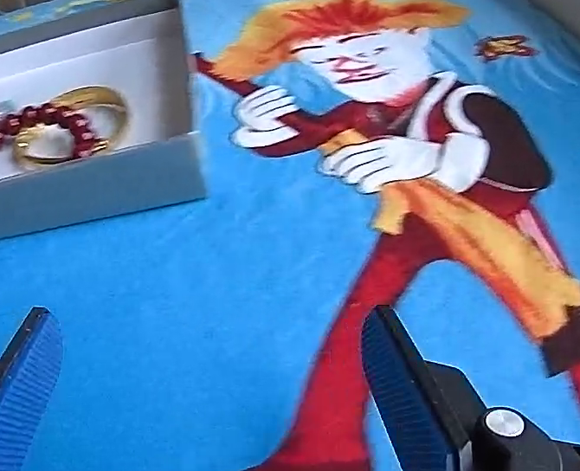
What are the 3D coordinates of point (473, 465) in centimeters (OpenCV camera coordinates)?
(2.9, 3.6, 7.5)

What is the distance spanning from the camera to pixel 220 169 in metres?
0.23

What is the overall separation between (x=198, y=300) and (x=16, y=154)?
0.13 meters

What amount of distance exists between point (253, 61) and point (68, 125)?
114 mm

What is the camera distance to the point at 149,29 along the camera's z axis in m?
0.32

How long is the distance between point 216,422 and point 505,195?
14.1 cm

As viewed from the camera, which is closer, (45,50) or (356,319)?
(356,319)

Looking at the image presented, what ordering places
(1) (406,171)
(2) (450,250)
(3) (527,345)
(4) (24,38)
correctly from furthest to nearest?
(4) (24,38), (1) (406,171), (2) (450,250), (3) (527,345)

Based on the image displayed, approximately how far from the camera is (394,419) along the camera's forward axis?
9.9 cm

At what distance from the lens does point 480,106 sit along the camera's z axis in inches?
9.81

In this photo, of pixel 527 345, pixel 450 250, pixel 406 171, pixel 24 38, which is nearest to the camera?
pixel 527 345

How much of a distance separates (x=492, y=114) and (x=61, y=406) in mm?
224

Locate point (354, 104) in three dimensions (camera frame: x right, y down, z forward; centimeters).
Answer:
(3.3, -6.4, 25.7)

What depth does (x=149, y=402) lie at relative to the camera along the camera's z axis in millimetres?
158

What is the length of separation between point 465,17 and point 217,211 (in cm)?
22.2

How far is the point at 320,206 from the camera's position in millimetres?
211

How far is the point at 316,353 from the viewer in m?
0.17

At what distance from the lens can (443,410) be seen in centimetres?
8.3

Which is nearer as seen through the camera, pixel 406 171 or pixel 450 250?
pixel 450 250

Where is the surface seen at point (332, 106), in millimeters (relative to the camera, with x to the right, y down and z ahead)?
(22, -62, 256)

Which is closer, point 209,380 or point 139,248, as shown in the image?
point 209,380

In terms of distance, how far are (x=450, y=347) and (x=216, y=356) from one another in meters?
0.07

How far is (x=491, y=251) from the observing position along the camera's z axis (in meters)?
0.19
